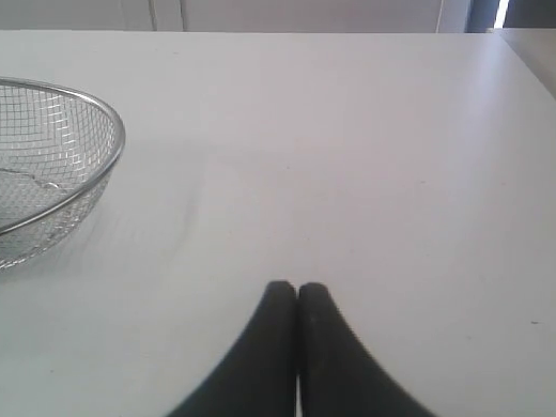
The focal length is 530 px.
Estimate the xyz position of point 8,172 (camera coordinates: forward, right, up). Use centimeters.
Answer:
(42.7, -21.3, 2.9)

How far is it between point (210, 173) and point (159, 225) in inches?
2.78

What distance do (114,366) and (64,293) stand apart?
0.07 metres

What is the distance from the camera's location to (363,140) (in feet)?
1.55

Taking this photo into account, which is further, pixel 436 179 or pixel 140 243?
pixel 436 179

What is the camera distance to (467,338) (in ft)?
0.99

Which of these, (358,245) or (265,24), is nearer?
(358,245)

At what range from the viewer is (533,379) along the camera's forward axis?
0.28 m

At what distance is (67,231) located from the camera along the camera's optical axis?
0.35 m

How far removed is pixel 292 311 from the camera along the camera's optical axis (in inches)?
4.03

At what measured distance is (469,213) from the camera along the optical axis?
38.9 cm

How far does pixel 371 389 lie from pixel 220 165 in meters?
0.38

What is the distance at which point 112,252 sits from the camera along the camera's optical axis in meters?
0.36

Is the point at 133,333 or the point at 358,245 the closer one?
the point at 133,333

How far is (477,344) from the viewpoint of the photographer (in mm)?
298

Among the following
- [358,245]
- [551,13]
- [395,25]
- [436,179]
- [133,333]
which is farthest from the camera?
[395,25]

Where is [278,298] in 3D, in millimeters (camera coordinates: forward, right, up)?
(110, 0, -19)

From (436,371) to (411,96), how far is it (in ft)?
1.07

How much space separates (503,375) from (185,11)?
0.93 metres

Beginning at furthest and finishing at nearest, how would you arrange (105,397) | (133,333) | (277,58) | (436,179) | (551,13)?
(551,13), (277,58), (436,179), (133,333), (105,397)

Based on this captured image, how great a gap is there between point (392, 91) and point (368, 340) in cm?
32.3

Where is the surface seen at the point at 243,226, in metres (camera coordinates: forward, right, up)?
(0.380, -0.025, -0.013)

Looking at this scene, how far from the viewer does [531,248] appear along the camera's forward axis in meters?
0.36
